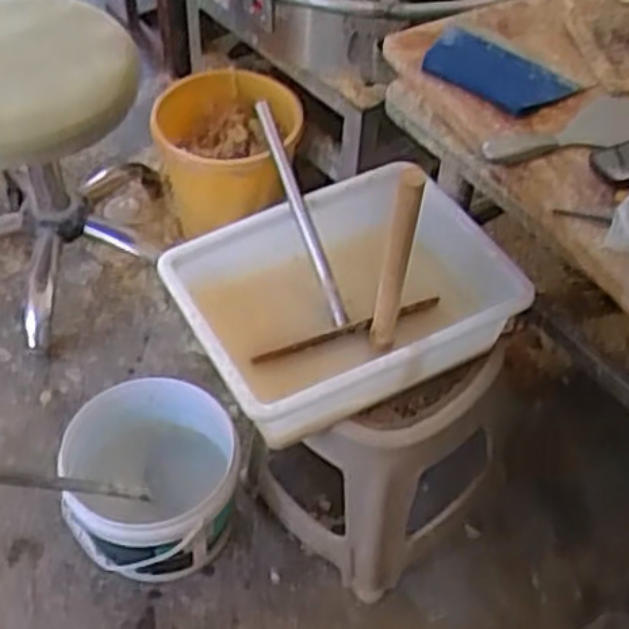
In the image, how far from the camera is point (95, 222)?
1.459 meters

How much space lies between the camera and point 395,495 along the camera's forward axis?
107.0 cm

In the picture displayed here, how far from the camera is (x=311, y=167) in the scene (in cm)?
152.4

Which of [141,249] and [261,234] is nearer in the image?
[261,234]

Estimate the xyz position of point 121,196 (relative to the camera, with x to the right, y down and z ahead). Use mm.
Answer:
(-353, -215, 1642)

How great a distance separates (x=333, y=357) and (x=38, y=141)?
503 millimetres

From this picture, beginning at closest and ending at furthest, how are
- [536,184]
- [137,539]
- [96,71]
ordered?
[536,184] → [137,539] → [96,71]

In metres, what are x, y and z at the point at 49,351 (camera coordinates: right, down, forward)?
(-0.434, 0.060, 1.469)

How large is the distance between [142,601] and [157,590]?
24 mm

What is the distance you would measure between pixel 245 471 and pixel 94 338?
37.2 centimetres

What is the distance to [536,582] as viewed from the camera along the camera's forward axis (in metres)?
1.220

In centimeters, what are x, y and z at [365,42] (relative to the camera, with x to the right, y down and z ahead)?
(7.0, -37.2, 123.6)

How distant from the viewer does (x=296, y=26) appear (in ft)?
4.146

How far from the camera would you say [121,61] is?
1.242 m

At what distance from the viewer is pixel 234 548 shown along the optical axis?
4.127 feet

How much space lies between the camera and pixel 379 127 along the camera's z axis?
131.0 centimetres

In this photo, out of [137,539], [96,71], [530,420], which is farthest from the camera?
[530,420]

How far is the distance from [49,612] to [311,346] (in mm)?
528

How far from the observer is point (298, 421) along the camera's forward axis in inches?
36.56

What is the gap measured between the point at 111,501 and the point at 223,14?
2.555 feet

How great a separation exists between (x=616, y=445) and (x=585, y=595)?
0.746 feet

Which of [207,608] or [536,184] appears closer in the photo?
[536,184]
